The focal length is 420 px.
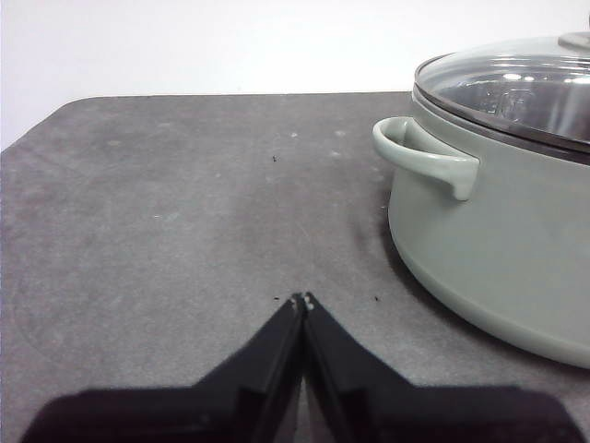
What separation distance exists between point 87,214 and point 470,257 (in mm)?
343

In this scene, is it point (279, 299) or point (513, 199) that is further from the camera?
point (279, 299)

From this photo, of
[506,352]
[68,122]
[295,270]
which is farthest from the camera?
[68,122]

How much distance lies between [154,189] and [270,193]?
0.12 metres

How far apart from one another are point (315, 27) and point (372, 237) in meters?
0.47

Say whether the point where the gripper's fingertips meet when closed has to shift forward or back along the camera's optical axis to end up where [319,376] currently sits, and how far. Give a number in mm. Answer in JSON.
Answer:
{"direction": "back", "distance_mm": 41}

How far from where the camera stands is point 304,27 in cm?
69.6

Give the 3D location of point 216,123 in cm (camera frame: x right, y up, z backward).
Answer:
(-12.8, 14.7, -62.5)

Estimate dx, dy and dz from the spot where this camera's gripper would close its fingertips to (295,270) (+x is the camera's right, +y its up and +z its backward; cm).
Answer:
(-0.5, -1.2, -19.9)

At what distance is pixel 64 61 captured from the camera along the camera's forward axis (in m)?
0.69

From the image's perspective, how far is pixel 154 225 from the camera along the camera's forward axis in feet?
1.27

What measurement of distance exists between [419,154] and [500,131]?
39mm

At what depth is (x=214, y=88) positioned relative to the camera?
73.9 centimetres

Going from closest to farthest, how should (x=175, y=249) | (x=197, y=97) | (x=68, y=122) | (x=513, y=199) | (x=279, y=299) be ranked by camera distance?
1. (x=513, y=199)
2. (x=279, y=299)
3. (x=175, y=249)
4. (x=68, y=122)
5. (x=197, y=97)

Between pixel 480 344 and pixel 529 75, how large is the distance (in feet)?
0.74

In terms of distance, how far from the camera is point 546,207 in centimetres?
20.1

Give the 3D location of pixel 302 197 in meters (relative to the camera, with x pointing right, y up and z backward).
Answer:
(0.001, 0.025, -0.431)

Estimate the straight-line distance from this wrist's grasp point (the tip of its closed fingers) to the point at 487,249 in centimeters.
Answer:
14.3

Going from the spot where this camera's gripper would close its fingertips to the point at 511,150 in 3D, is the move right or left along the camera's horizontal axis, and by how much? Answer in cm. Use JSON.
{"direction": "right", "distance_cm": 10.1}

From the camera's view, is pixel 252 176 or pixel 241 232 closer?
pixel 241 232

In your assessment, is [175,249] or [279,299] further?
[175,249]

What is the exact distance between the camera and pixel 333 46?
71.6cm

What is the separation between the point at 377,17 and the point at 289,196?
428 millimetres

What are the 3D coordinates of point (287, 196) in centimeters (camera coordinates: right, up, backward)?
(-1.5, 2.7, -43.5)

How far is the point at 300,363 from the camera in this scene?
0.12m

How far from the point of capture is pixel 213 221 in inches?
15.45

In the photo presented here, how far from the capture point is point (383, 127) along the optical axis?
0.851 ft
